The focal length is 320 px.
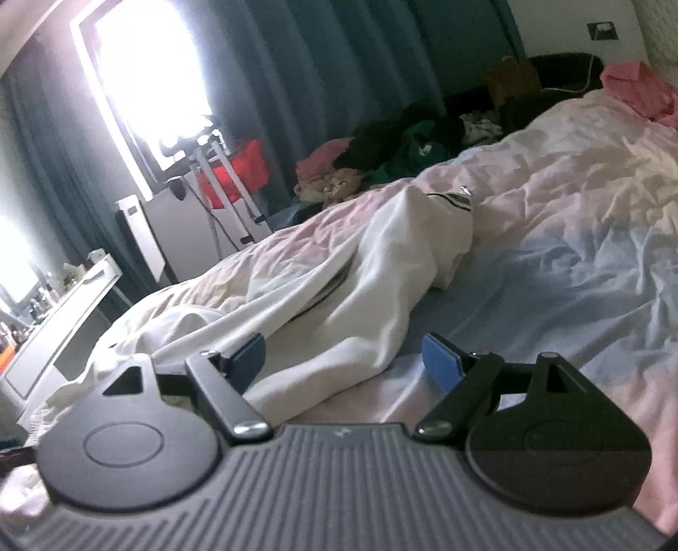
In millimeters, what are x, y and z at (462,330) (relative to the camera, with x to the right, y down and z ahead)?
(111, 59, 281)

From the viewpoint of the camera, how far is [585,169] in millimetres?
382

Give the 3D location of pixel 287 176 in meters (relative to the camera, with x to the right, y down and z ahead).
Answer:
(-0.281, -0.452, 1.506)

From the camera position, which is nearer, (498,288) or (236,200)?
(498,288)

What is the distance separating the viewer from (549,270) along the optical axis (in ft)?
0.965

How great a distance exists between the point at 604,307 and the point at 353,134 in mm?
1389

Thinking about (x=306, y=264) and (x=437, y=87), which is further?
(x=437, y=87)

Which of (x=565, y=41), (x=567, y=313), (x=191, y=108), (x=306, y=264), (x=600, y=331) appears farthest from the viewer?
(x=191, y=108)

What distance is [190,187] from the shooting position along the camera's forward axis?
157.1 cm

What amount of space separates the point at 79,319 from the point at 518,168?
1.776 m

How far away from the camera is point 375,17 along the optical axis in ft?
3.869

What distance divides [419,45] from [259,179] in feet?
3.341

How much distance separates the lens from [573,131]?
1.541ft

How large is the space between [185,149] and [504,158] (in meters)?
0.992

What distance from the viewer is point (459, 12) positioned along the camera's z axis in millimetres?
1163

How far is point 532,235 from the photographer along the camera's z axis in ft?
1.152

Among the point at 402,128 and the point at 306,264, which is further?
the point at 402,128

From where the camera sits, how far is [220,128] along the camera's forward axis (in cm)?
132.7

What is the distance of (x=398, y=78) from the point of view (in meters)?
1.318

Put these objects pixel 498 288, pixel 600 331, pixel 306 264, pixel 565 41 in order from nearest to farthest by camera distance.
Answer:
1. pixel 600 331
2. pixel 498 288
3. pixel 306 264
4. pixel 565 41

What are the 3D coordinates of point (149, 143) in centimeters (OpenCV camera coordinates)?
(-113.9, -72.4, 149.7)

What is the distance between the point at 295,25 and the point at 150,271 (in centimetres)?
127.5

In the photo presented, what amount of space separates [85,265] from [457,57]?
2.378m
